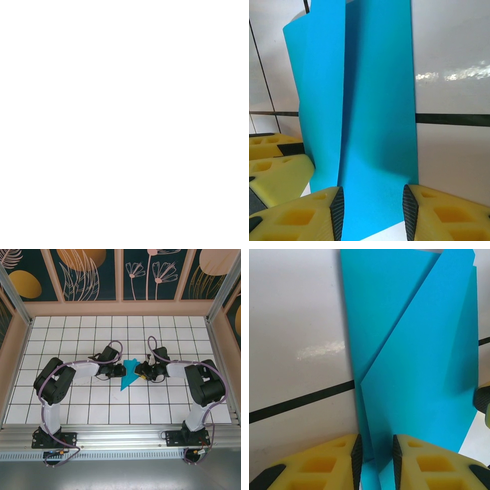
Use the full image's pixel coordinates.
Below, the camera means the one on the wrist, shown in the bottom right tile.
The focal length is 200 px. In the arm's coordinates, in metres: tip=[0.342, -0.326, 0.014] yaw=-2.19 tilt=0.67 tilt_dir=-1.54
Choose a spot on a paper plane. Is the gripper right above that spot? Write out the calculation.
Paper plane: at (415, 364)
Where the gripper would land: (374, 440)
Error right in the image ≈ 0.026 m
Error up in the image ≈ 0.036 m
Image right, in the arm's axes = (cos(yaw), sin(yaw)) = (cos(-2.19), sin(-2.19)) = (-0.580, -0.814)
Image up, in the arm's axes = (-sin(yaw), cos(yaw)) = (0.814, -0.580)
Move = error right × image right + error up × image up = 0.026 × (-0.580, -0.814) + 0.036 × (0.814, -0.580) = (0.014, -0.042) m
Target = tip + move = (0.342, -0.326) + (0.014, -0.042) = (0.356, -0.368) m
Length of the move = √(0.014² + (-0.042)²) = 0.044 m
Lined up (within 0.02 m)? 0.044 ≥ 0.02, so no
